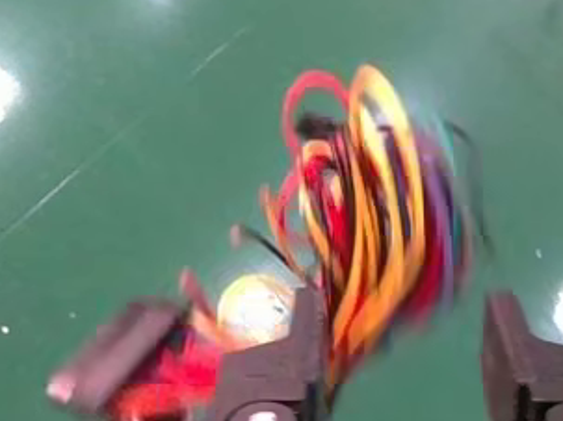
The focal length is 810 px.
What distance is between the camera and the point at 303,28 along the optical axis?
1953mm

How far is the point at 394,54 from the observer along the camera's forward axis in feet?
6.76

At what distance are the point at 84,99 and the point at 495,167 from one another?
3.229ft

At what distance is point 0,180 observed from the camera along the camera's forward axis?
137.7cm

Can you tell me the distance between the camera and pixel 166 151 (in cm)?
155.6

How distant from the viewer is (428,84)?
205.2 centimetres

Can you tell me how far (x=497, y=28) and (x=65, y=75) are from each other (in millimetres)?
1301

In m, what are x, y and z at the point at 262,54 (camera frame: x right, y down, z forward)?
(-0.036, -0.336, 1.834)

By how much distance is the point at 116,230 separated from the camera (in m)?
1.41

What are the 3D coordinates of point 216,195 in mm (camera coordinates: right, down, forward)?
(-118, -24, 1547)

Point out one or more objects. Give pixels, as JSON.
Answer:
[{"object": "wires", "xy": [381, 204]}]

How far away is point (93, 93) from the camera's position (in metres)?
1.57

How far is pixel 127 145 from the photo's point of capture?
1528 mm
